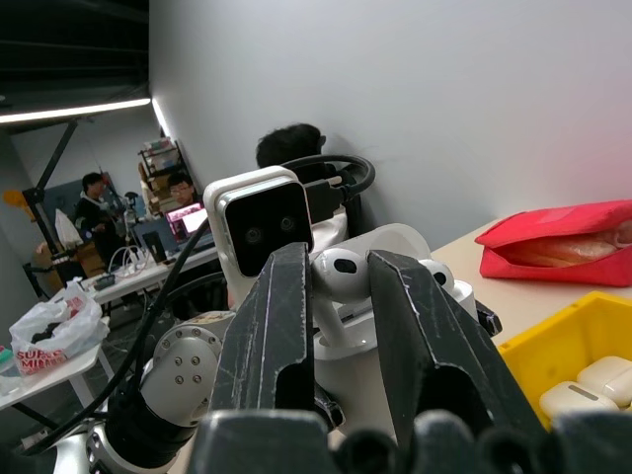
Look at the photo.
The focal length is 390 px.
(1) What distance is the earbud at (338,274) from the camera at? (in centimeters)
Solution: 9.7 cm
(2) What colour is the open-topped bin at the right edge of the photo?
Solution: The bin is yellow.
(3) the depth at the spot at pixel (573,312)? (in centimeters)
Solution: 33.8 cm
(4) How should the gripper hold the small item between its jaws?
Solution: It should hold it gently but securely, since squeezing too hard could crack its plastic shell.
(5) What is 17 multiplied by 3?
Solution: Fifty-one
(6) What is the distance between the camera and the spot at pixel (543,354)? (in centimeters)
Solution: 32.8 cm
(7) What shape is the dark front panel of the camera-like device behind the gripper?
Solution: It is a rectangle with rounded corners.
